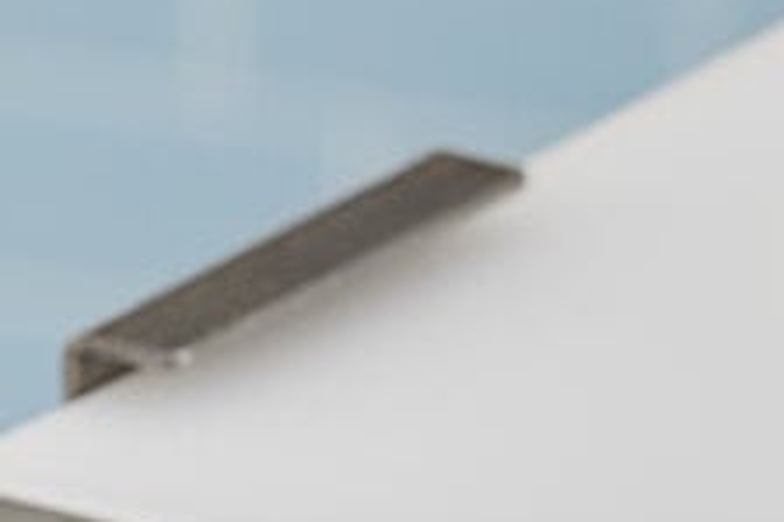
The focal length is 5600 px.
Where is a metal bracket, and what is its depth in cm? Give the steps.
Location: (281, 268)
Opposite edges: (68, 373), (516, 166)
Size in pixels = √((516 − 68)² + (373 − 166)²) = 494 px
Actual size ≈ 9.1 cm
Distance from the camera = focal length × actual size ÷ size in pixels = 5600 × 9.1 ÷ 494 = 103.2 cm
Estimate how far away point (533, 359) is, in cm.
100.3
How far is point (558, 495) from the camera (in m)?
0.941
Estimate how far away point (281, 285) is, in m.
1.019
